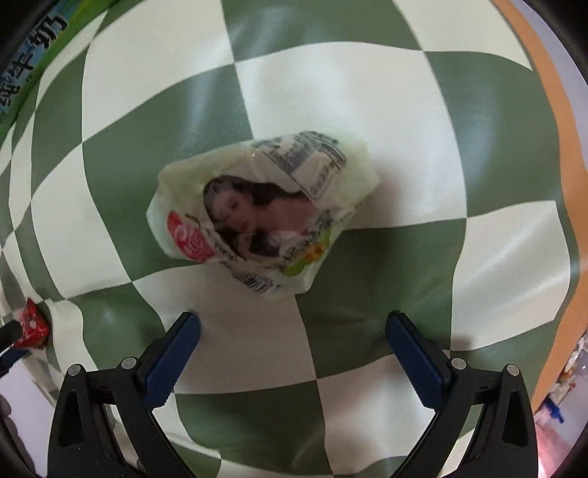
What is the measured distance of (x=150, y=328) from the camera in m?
0.106

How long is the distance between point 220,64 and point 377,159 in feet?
0.240

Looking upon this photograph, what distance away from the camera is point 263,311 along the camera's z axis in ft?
0.321

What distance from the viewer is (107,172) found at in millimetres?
76

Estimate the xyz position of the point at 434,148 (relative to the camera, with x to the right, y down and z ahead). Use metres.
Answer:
(0.056, -0.040, 0.071)

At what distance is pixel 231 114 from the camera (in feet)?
0.244

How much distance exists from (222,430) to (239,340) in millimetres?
76

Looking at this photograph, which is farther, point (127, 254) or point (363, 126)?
point (127, 254)

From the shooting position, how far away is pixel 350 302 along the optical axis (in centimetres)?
9.6

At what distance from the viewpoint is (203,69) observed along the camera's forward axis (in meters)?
0.065

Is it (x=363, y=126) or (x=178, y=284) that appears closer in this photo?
(x=363, y=126)

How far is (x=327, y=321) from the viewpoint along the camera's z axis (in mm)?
98

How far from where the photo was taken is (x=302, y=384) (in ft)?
0.347

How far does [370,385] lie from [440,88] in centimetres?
14.7

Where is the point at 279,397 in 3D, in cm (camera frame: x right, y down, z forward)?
(-0.8, 8.3, 10.7)
